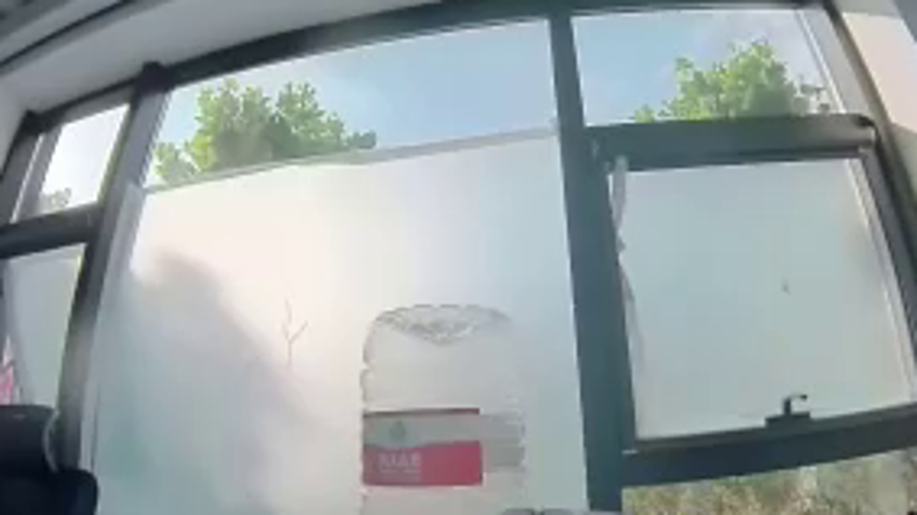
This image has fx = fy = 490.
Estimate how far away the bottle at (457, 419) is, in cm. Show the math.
Physical span ~ 21.2 cm
Edge pixels: (364, 419), (520, 419)
Apparent span = 520 - 364 = 156 px
Distance from the camera = focal length * physical span / apparent span = 490 * 21.2 / 156 = 66.6 cm
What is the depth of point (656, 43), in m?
1.496
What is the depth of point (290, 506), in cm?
116.3
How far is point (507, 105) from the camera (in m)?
1.450
